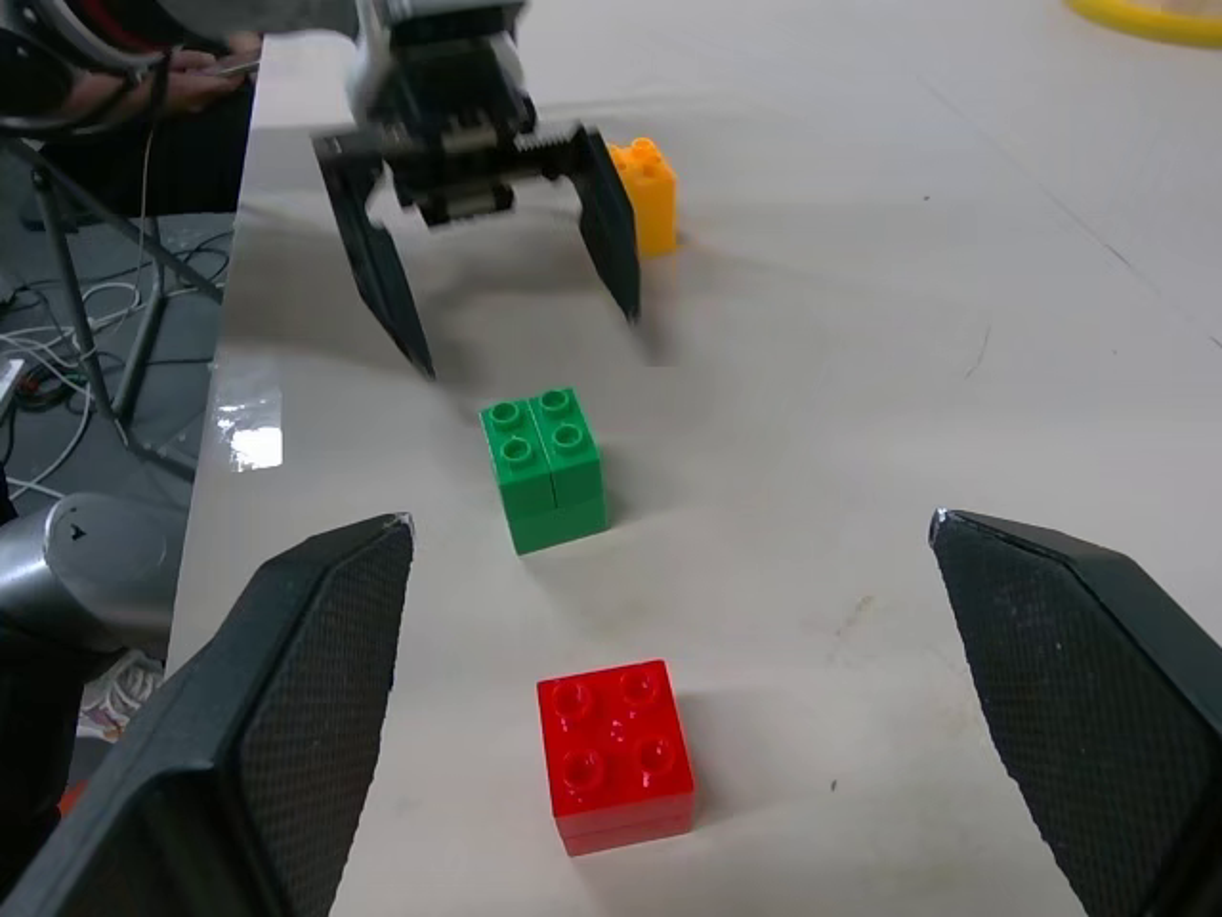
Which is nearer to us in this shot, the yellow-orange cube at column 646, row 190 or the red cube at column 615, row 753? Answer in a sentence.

Between the red cube at column 615, row 753 and the yellow-orange cube at column 646, row 190, the nearer to the camera turns out to be the red cube.

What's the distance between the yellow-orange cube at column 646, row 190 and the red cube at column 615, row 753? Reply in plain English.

Straight-line distance, the yellow-orange cube at column 646, row 190 to the red cube at column 615, row 753: 0.225 m.

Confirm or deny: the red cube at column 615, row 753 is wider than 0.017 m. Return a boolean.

True

